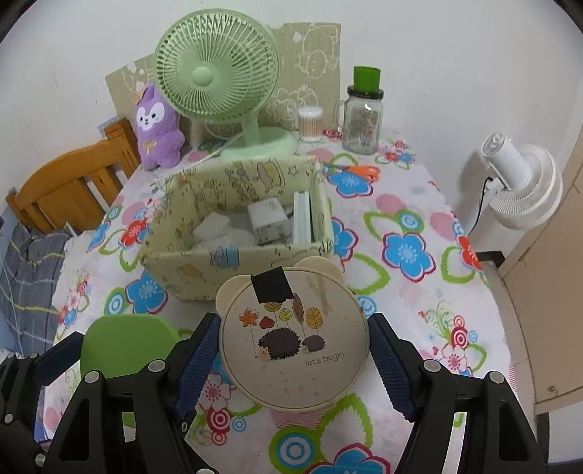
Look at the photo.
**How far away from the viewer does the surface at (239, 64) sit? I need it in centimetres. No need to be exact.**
27 centimetres

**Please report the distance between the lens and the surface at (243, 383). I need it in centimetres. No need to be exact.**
9 centimetres

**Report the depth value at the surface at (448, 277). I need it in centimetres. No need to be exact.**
28 centimetres

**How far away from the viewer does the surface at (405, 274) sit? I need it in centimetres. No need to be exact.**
29 centimetres

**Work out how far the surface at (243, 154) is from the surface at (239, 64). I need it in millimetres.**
216 millimetres

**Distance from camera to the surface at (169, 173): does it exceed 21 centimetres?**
yes

